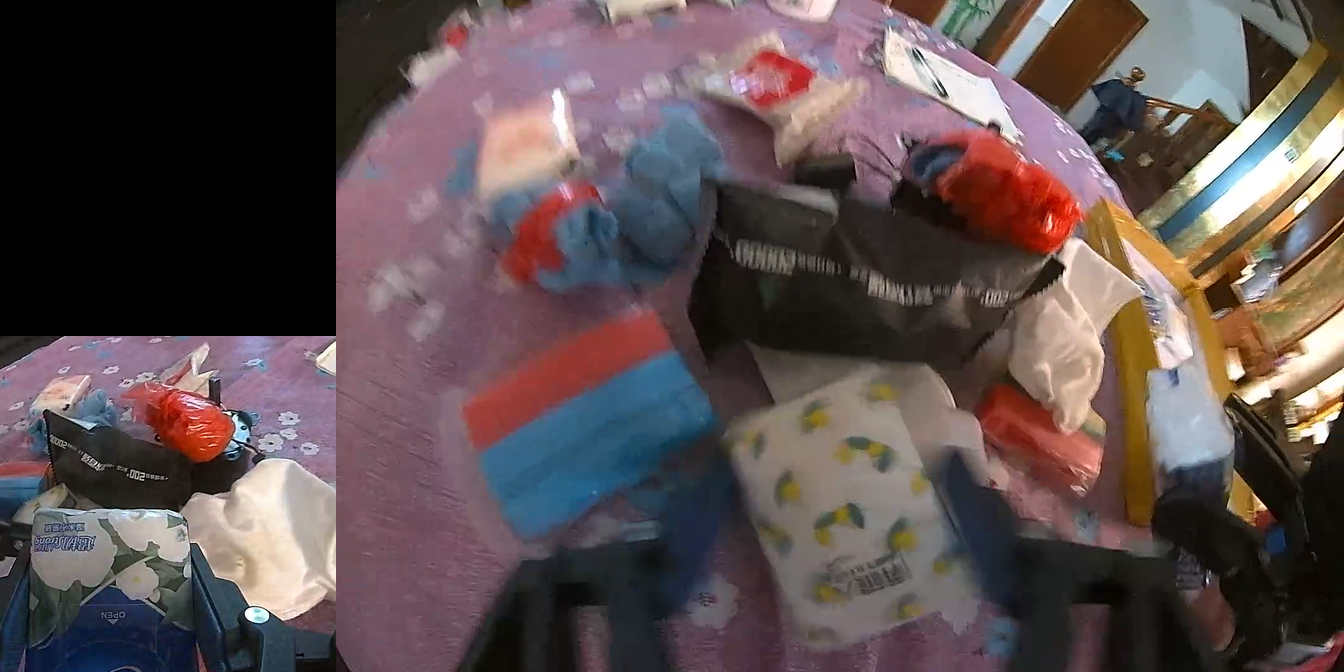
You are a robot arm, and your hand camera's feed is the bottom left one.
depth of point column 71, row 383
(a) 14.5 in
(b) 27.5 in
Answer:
a
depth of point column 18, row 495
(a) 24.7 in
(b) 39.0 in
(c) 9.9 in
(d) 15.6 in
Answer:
c
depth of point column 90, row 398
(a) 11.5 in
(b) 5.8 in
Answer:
a
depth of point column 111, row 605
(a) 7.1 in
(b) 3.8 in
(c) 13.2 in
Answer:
b
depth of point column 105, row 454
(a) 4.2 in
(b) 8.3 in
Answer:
b
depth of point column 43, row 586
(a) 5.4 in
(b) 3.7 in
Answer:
b
